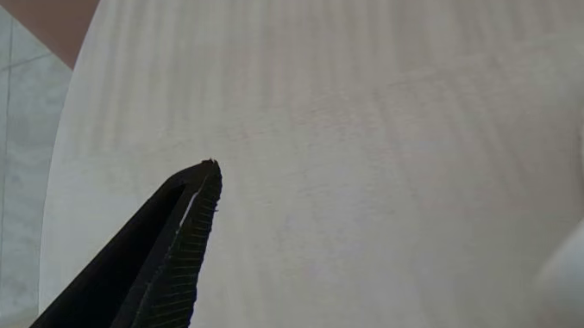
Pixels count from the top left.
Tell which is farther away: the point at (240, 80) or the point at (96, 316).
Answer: the point at (240, 80)
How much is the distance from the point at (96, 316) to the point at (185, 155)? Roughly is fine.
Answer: 5 in
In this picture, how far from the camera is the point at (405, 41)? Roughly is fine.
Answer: 8 in
